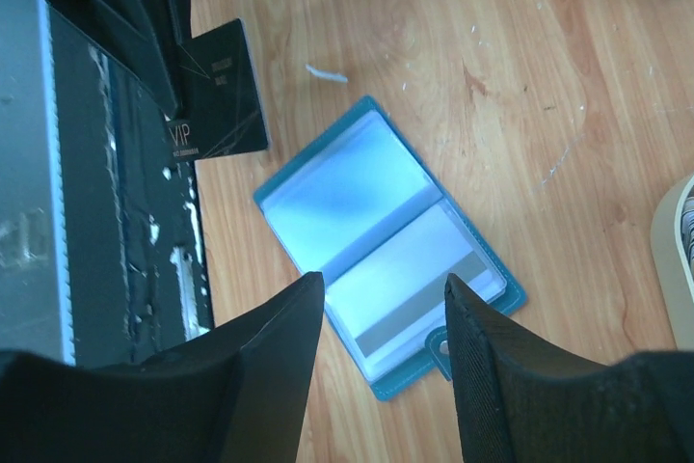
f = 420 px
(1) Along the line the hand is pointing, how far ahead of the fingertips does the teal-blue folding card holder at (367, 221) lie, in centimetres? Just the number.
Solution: 8
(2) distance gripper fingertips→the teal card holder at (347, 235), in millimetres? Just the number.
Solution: 102
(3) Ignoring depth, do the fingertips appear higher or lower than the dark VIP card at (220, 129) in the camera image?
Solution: lower
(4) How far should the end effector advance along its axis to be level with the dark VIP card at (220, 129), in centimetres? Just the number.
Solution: 8
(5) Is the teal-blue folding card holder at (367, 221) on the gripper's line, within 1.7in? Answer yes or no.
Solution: no
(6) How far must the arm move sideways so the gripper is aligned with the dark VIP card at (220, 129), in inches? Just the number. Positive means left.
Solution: +3
